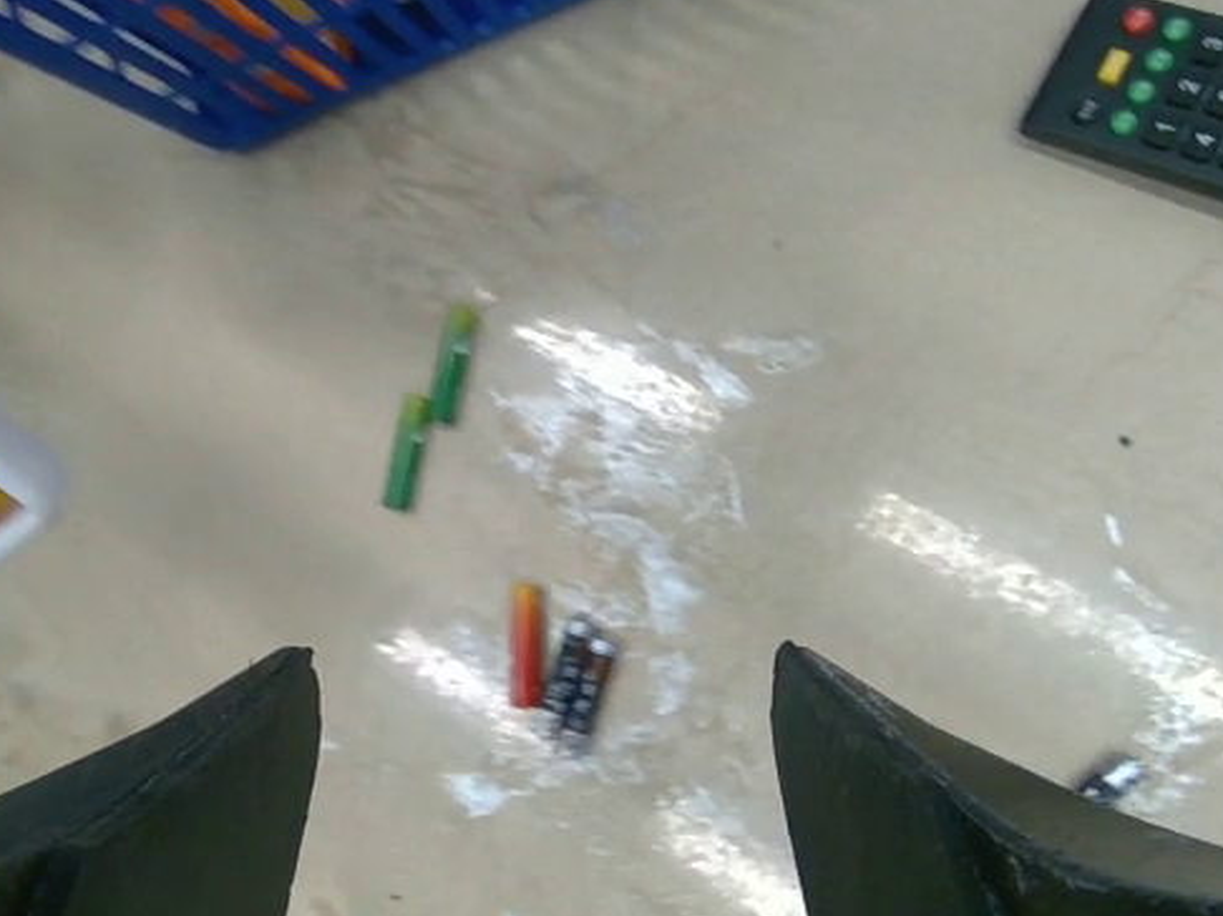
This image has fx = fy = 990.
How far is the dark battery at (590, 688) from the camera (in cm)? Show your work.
Actual size: about 3.4 cm
Edges: (575, 736), (606, 640)
Apparent size = sqrt((606 - 575)^2 + (736 - 640)^2) = 101 px
Distance = focal length * actual size / apparent size = 990 * 3.4 / 101 = 33.3 cm
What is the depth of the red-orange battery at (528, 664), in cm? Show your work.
Actual size: about 4.3 cm
Edges: (528, 585), (528, 708)
Apparent size = 708 - 585 = 123 px
Distance = focal length * actual size / apparent size = 990 * 4.3 / 123 = 34.6 cm
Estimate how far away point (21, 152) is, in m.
0.451
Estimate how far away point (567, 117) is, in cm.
36.3
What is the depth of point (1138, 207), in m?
0.299
